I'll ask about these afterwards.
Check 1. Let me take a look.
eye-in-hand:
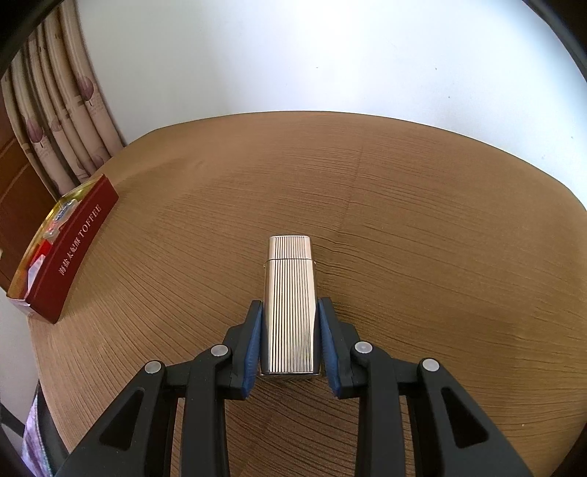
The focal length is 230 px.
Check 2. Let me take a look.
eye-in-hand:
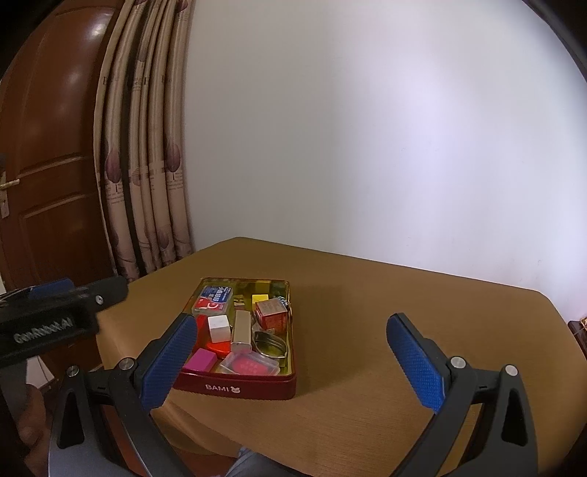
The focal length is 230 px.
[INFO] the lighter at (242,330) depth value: 13.0 inches
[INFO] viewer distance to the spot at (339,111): 21.8 inches
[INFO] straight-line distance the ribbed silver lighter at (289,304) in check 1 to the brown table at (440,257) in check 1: 5.3 inches
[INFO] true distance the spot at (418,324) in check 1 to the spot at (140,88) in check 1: 34.7 inches
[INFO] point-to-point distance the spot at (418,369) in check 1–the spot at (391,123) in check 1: 14.9 inches
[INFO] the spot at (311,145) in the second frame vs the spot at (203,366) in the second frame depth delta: 14.1 inches
